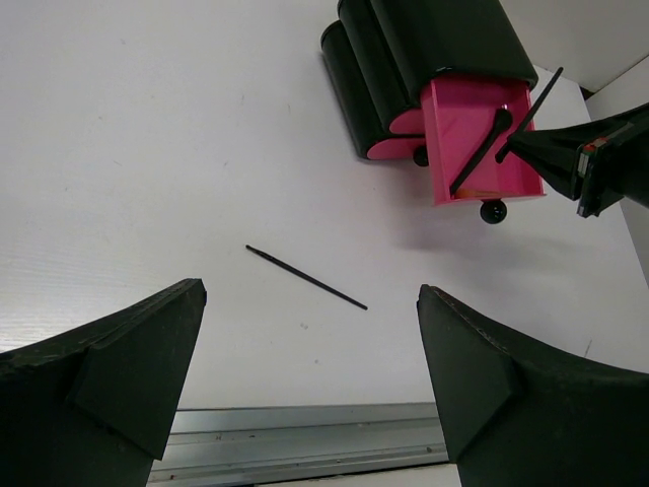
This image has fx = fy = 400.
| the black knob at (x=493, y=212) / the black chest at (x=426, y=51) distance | 196mm |
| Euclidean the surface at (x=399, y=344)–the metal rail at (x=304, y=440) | 157mm |
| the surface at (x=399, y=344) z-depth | 483mm |
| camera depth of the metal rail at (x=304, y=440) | 405mm |
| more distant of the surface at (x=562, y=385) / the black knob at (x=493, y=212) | The black knob at (x=493, y=212) |
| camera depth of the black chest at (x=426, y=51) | 425mm |
